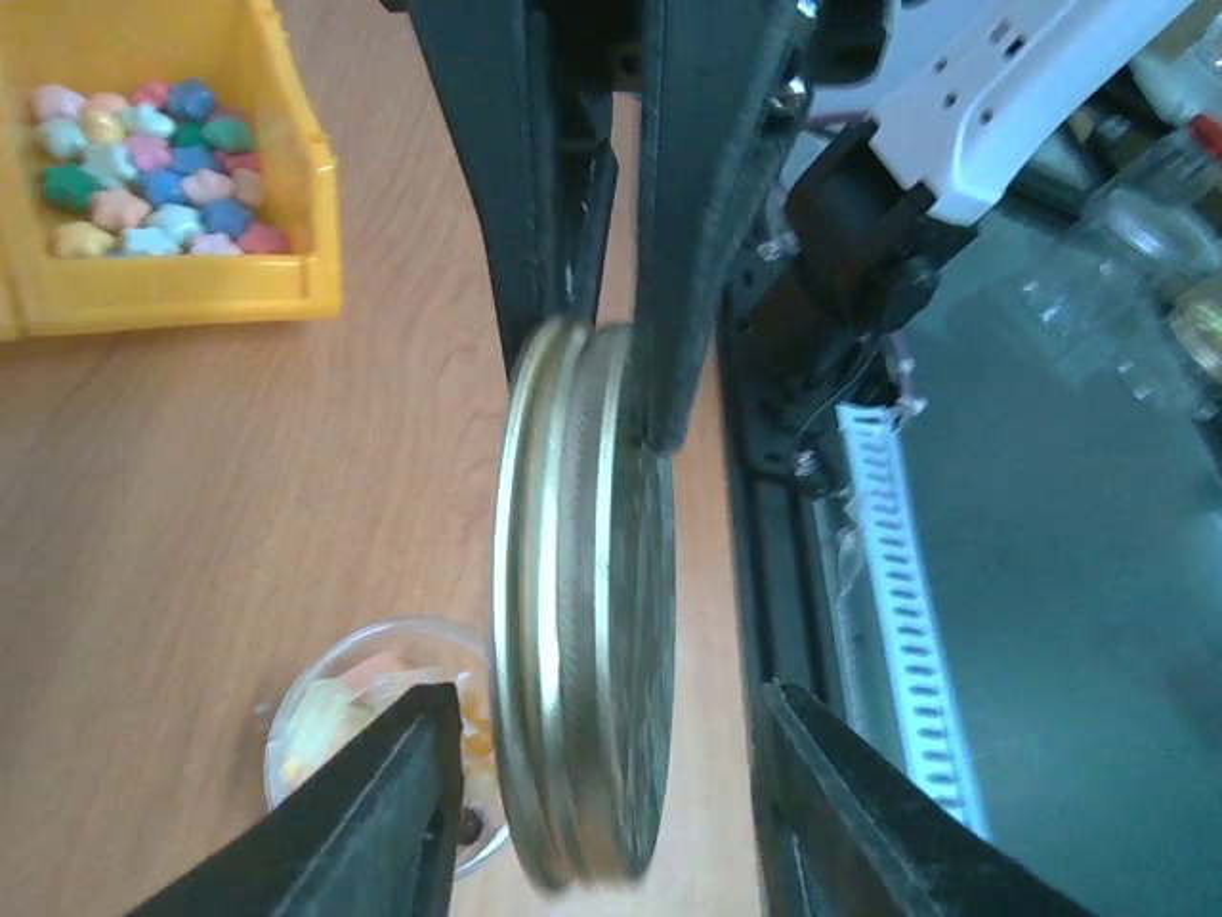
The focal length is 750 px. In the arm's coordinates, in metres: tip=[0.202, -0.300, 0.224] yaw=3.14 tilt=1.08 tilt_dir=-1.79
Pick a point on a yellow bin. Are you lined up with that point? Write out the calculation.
Yellow bin: at (90, 46)
Going straight down, the gripper lands at: (609, 731)
Offset right in the image ≈ -0.203 m
Offset up in the image ≈ 0.346 m
Image right, in the arm's axes = (cos(yaw), sin(yaw)) = (cos(3.14), sin(3.14)) = (-1.000, 0.002)
Image up, in the arm's axes = (-sin(yaw), cos(yaw)) = (-0.002, -1.000)
Move = offset right × image right + offset up × image up = -0.203 × (-1.000, 0.002) + 0.346 × (-0.002, -1.000) = (0.202, -0.346) m
Goal = tip + move = (0.202, -0.300) + (0.202, -0.346) = (0.404, -0.646) m
Length of the move = √(0.202² + (-0.346)²) = 0.401 m
Lined up (within 0.02 m)? 0.401 ≥ 0.02, so no
